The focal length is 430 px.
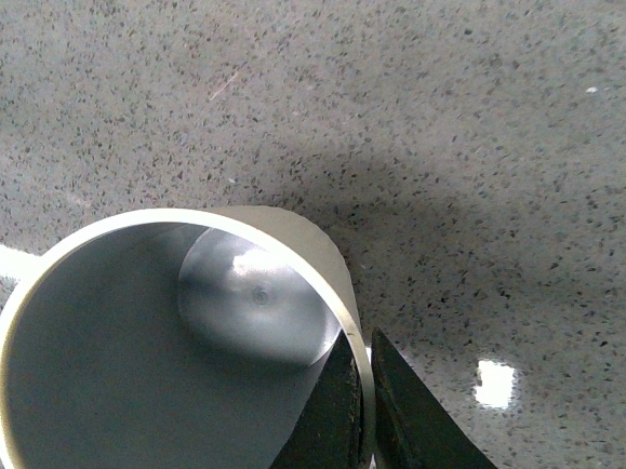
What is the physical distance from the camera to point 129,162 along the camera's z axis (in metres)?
0.22

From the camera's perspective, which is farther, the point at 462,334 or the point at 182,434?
the point at 462,334

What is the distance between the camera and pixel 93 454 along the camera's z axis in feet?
0.33

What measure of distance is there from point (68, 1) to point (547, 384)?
297 mm

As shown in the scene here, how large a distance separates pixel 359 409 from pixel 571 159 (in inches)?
5.62

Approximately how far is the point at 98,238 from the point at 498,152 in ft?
0.50

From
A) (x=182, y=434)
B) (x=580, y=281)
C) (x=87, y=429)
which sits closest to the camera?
(x=87, y=429)

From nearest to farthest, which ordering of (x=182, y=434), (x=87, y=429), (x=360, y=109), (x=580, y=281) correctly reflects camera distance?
(x=87, y=429) < (x=182, y=434) < (x=580, y=281) < (x=360, y=109)

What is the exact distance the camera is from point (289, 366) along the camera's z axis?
0.18 meters

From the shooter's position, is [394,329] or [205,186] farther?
[205,186]

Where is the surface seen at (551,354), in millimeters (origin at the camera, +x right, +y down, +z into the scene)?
(95, 48, 169)

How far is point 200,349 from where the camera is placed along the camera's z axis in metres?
0.17

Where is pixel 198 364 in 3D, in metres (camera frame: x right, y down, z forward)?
(-0.043, 0.049, 0.161)

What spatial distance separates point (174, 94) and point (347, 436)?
192 mm

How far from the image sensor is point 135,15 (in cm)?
22.0

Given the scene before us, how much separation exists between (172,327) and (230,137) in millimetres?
93

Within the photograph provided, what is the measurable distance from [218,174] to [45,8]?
140 millimetres

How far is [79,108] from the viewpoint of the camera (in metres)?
0.23

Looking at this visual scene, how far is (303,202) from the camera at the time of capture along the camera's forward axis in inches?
7.70

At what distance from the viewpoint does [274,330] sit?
7.08 inches

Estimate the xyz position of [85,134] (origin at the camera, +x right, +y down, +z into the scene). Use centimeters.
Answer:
(-11.9, -5.2, 22.5)

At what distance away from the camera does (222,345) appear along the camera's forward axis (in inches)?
6.86

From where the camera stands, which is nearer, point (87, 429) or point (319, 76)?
point (87, 429)
